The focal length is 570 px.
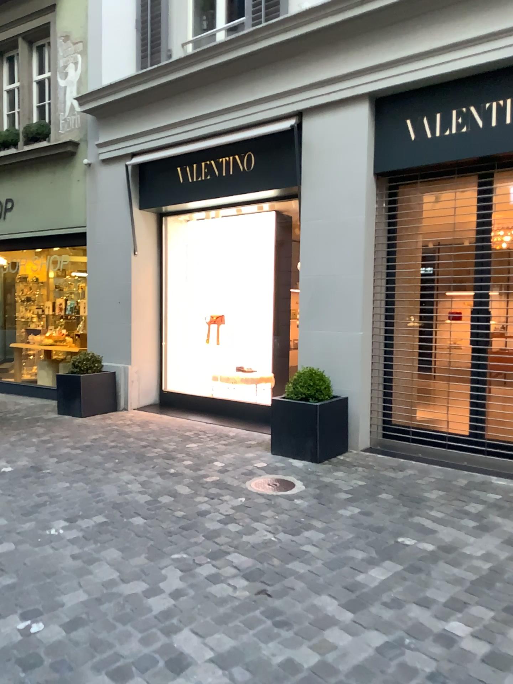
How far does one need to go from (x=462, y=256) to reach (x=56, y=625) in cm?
393

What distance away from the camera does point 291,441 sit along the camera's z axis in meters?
4.88

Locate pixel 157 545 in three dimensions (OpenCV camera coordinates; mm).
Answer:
(-532, 1147, 3080)

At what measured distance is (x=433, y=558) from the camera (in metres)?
2.90

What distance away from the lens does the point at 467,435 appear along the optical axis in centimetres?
473

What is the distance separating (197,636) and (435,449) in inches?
122

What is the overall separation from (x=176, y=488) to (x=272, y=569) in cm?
138

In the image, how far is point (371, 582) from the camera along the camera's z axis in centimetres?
266

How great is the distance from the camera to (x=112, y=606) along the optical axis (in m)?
2.46

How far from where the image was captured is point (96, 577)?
2727 mm

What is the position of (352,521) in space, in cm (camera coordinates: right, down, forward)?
(59, 113, 341)

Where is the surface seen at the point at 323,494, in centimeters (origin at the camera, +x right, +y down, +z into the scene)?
(47, 110, 389)

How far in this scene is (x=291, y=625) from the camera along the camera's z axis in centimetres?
233

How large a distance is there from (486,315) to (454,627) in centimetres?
280

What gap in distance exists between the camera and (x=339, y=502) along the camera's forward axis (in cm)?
374

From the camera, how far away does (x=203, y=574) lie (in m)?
2.74
